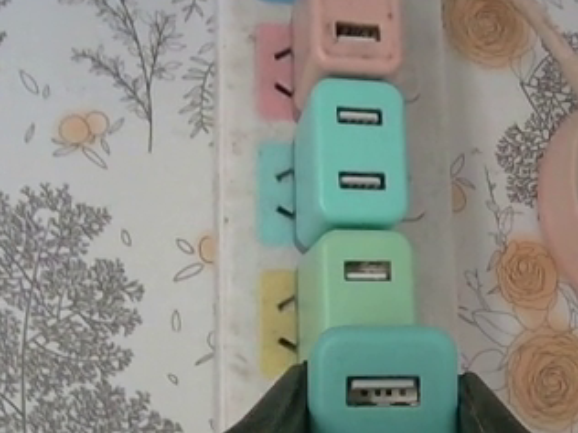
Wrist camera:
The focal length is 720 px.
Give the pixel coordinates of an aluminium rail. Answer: This image doesn't seem to have an aluminium rail in it.
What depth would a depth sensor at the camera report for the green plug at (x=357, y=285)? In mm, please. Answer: About 182mm
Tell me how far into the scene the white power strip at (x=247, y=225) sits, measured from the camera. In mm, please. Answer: About 230mm
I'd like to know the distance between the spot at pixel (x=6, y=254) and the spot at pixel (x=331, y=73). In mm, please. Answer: About 126mm
